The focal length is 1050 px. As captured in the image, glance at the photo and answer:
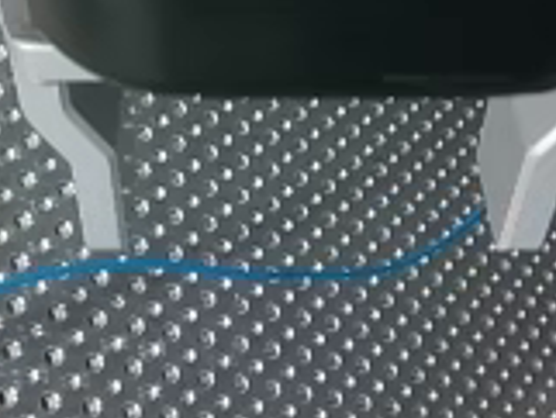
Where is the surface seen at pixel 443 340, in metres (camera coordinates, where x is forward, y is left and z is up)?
(0.609, -0.095, -0.075)

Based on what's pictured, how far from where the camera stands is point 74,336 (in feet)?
1.55

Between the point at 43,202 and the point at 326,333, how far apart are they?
6.66 inches

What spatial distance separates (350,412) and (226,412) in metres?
0.08

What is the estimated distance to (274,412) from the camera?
0.52 metres

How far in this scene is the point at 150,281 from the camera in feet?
1.64

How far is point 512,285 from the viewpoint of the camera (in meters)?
0.66

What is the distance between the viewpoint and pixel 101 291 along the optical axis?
1.584 ft

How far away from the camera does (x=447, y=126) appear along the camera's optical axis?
666 millimetres

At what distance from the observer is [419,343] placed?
0.60 m

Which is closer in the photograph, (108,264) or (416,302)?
(108,264)

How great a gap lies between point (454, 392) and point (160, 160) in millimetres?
217

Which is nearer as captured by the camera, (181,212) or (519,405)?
(181,212)

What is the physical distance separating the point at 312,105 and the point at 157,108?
0.11 metres

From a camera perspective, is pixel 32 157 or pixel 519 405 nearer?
pixel 32 157

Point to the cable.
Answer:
[267, 274]

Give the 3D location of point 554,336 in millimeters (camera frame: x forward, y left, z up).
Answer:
(669, -173, -80)

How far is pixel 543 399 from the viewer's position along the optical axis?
2.118 ft
